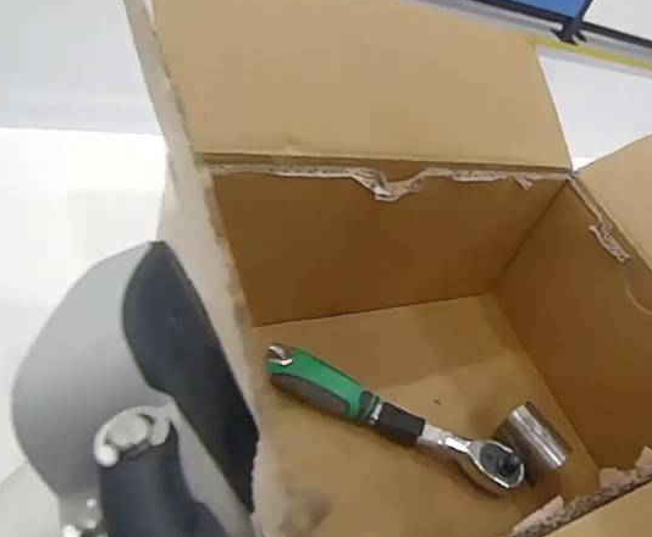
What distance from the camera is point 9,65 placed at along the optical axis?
1.591 metres

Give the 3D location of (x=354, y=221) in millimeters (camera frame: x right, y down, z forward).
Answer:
(19, -31, 393)

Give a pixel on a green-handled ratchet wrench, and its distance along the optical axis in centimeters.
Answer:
[358, 403], 40.1 centimeters

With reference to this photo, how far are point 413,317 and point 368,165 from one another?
0.168 meters

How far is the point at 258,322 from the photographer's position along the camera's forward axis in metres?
0.438

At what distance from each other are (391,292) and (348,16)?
20.9cm

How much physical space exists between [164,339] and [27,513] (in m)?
0.302

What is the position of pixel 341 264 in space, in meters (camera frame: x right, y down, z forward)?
(0.011, -0.003, 0.422)

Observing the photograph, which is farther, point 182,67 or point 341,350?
point 341,350

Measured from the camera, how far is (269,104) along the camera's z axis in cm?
34.4

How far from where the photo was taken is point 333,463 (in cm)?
38.5

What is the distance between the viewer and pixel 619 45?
10.329 ft

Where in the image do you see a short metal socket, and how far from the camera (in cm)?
(539,442), 40.6 cm

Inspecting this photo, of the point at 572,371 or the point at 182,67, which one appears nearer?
the point at 182,67

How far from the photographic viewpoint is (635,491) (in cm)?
24.7

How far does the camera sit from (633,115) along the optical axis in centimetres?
253.0

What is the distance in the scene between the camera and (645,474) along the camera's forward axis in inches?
10.34

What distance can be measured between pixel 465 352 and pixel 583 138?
6.675 feet
